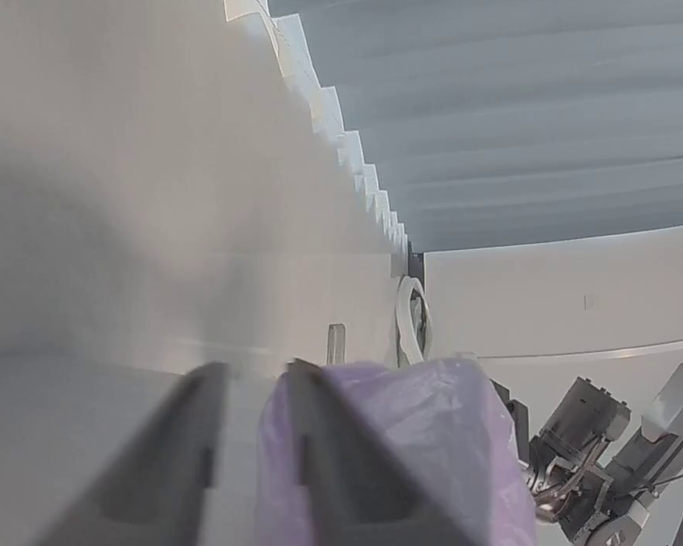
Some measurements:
Operator: Say the depth of pixel [468, 246].
Robot: 214 cm
Operator: Q: distance between pixel [502, 329] and pixel [286, 258]?
Robot: 183 cm
Operator: If you measured straight from pixel [430, 280] to pixel [164, 195] with a ruler, what would you get?
Robot: 206 cm
Operator: Camera-to-pixel [473, 303] range?
Robot: 222 cm
